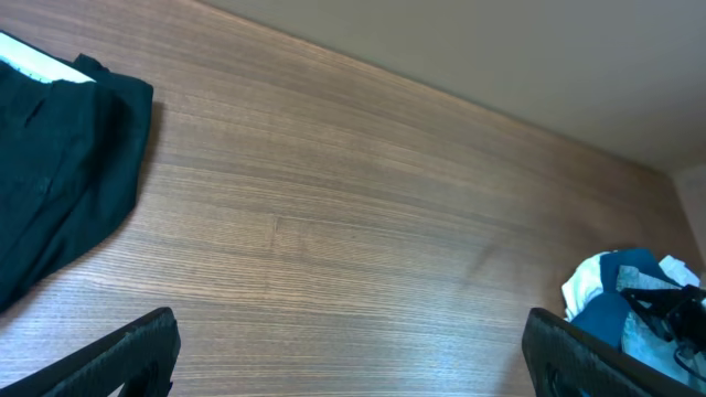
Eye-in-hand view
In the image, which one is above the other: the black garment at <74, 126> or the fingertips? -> the black garment at <74, 126>
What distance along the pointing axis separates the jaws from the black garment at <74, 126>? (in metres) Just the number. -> 0.235
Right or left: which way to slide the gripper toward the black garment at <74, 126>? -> left
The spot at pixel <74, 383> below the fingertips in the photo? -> yes
